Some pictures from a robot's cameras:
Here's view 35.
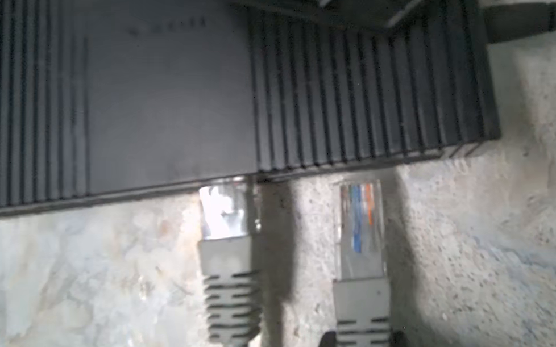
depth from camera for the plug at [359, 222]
It's 0.088m away.
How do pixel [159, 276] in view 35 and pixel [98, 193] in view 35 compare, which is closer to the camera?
That's pixel [98, 193] in view 35.
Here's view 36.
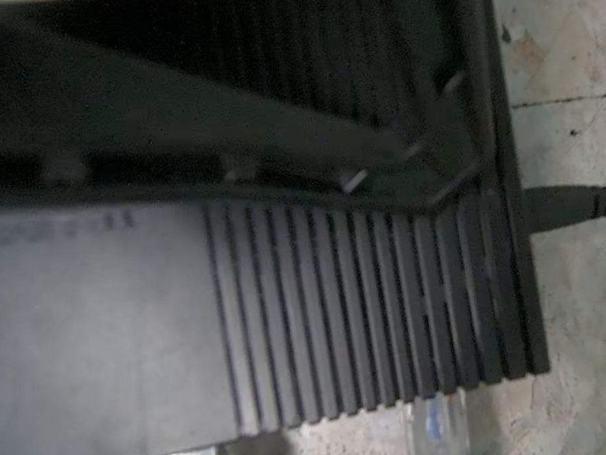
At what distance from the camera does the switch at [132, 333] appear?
I'd estimate 0.076m.
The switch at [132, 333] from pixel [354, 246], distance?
About 0.034m, straight-line.
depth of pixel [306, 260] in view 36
The depth is 0.072m.
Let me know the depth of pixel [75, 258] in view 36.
Roughly 0.079m.
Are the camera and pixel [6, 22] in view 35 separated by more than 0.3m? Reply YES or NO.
NO
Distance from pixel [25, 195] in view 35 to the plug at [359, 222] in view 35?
Best guess: 0.075m.
